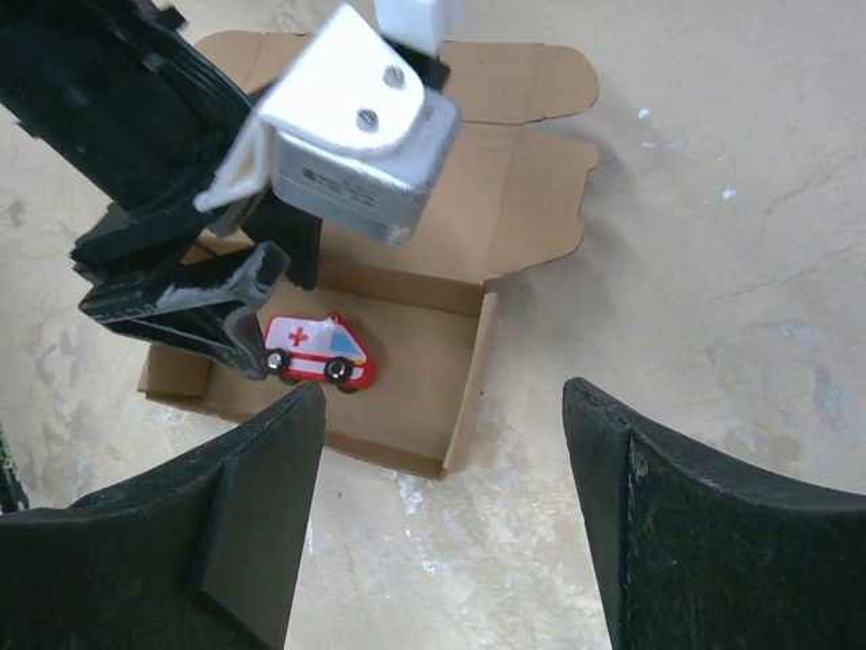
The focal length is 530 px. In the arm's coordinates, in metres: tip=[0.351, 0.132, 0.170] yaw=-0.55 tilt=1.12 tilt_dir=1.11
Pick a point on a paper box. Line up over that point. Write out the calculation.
Paper box: at (413, 377)
Where the gripper would land: (494, 420)
Error right in the image ≈ -0.047 m
Error up in the image ≈ 0.026 m
Image right, in the arm's axes = (cos(yaw), sin(yaw)) = (cos(-0.55), sin(-0.55)) = (0.853, -0.523)
Image up, in the arm's axes = (-sin(yaw), cos(yaw)) = (0.523, 0.853)
Move = error right × image right + error up × image up = -0.047 × (0.853, -0.523) + 0.026 × (0.523, 0.853) = (-0.026, 0.047) m
Goal = tip + move = (0.351, 0.132) + (-0.026, 0.047) = (0.325, 0.179) m
Length of the move = √((-0.026)² + 0.047²) = 0.054 m
Lined up before the move (within 0.02 m)? 0.054 ≥ 0.02, so no
